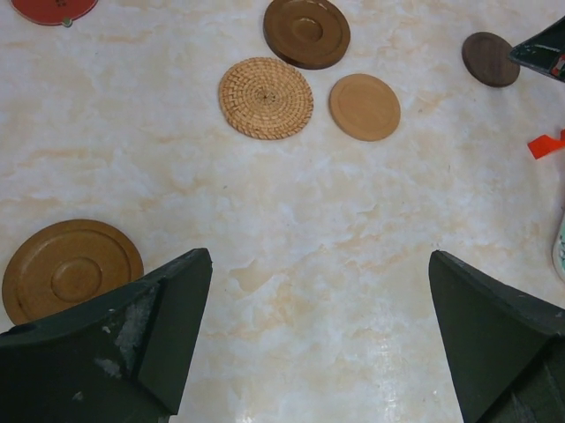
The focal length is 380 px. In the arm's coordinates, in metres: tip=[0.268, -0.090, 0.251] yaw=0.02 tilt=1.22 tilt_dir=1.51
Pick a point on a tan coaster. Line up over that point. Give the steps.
Tan coaster: pixel (265, 90)
Going straight down, the gripper lands at: (262, 313)
Offset right in the image: about -0.011 m
Offset up in the image: about 0.246 m
Image right, in the arm's axes = (cos(yaw), sin(yaw)) = (cos(0.02), sin(0.02)) = (1.000, 0.020)
Image up, in the arm's axes = (-sin(yaw), cos(yaw)) = (-0.020, 1.000)
Move = offset right * image right + offset up * image up = -0.011 * (1.000, 0.020) + 0.246 * (-0.020, 1.000) = (-0.016, 0.246) m
New position = tip + move = (0.268, -0.090) + (-0.016, 0.246) = (0.252, 0.156) m
Length of the move = sqrt((-0.016)^2 + 0.246^2) = 0.247 m
Lined up before moving (within 0.02 m)? 0.247 >= 0.02, so no
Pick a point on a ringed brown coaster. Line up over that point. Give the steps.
Ringed brown coaster: pixel (78, 259)
Going straight down, the gripper lands at: (262, 313)
Offset right in the image: about -0.167 m
Offset up in the image: about 0.041 m
Image right, in the arm's axes = (cos(yaw), sin(yaw)) = (cos(0.02), sin(0.02)) = (1.000, 0.020)
Image up, in the arm's axes = (-sin(yaw), cos(yaw)) = (-0.020, 1.000)
Move = offset right * image right + offset up * image up = -0.167 * (1.000, 0.020) + 0.041 * (-0.020, 1.000) = (-0.168, 0.038) m
New position = tip + move = (0.268, -0.090) + (-0.168, 0.038) = (0.100, -0.052) m
Length of the move = sqrt((-0.168)^2 + 0.038^2) = 0.172 m
Lined up before moving (within 0.02 m)? 0.172 >= 0.02, so no
